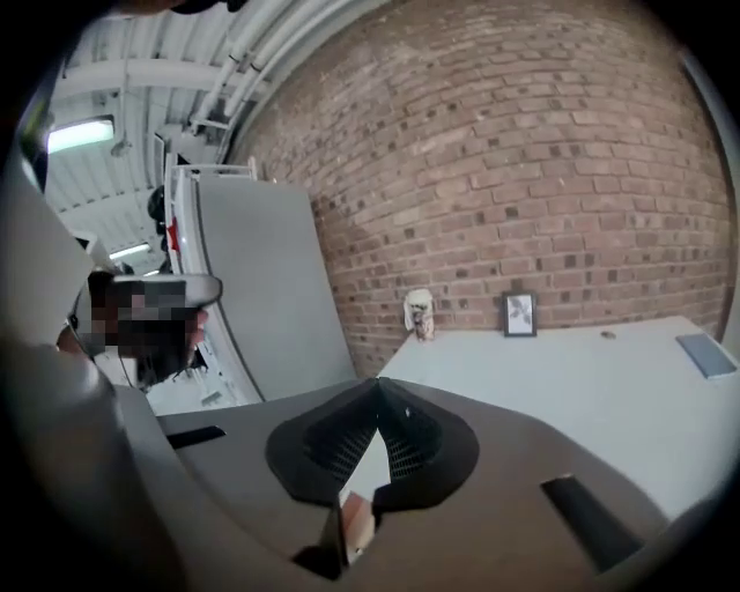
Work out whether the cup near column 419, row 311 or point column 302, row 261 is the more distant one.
I'd go with point column 302, row 261.
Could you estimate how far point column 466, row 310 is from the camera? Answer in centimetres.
Somewhere near 59.8 cm.
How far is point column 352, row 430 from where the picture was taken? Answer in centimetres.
It's about 7.9 cm away.
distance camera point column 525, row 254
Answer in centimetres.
44.5 cm, roughly.
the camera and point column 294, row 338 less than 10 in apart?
no
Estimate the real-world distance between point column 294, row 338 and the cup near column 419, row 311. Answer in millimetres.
Somewhere around 489 mm.
